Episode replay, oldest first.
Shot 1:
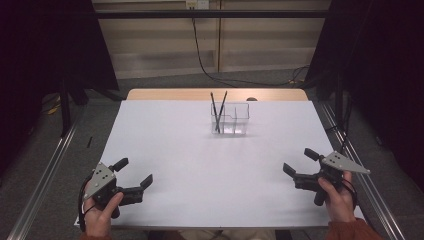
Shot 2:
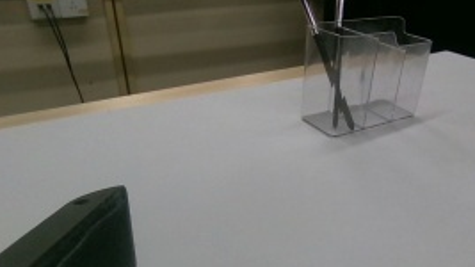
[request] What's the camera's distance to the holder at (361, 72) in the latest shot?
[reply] 0.367 metres or so.
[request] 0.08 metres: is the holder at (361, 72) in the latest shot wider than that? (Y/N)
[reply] Y
